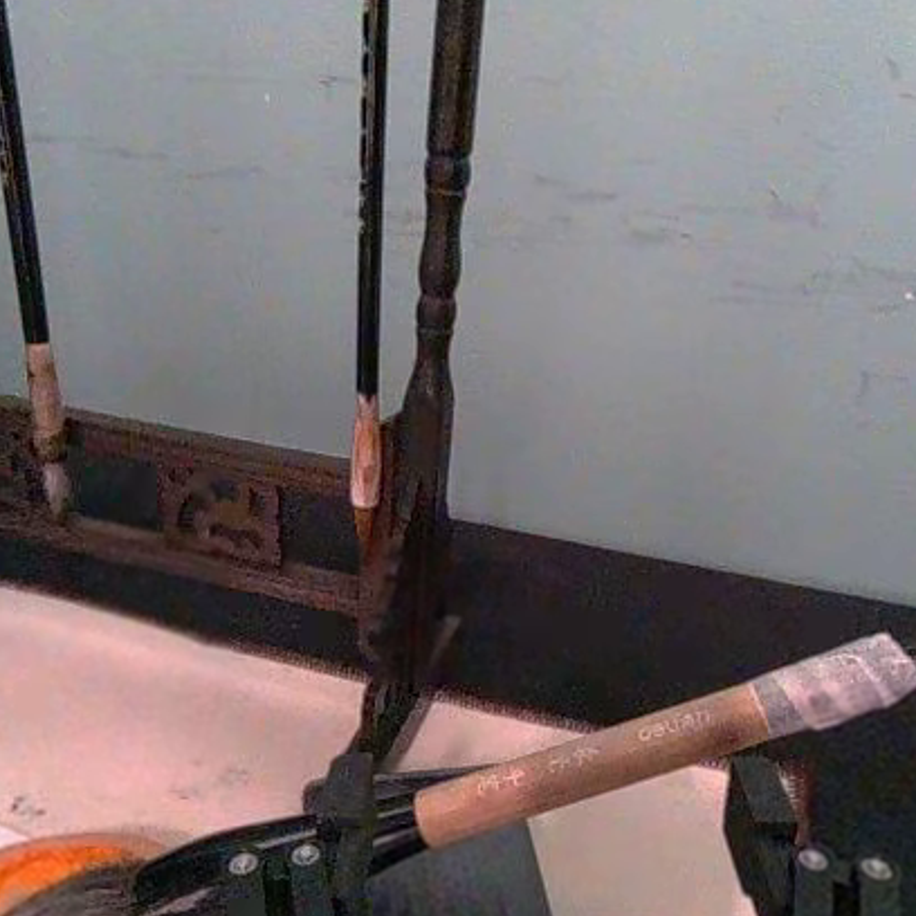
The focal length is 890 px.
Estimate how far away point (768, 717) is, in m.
0.188
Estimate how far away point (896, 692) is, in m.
0.184
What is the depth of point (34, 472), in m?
0.330
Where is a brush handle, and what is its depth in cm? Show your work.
Location: (822, 692)
Edges: (421, 828), (912, 660)
Size in pixels = √((912 - 421)² + (828 - 660)²) = 519 px
True size ≈ 11.3 cm
Distance from the camera = focal length · true size / size in pixels = 890 · 11.3 / 519 = 19.4 cm
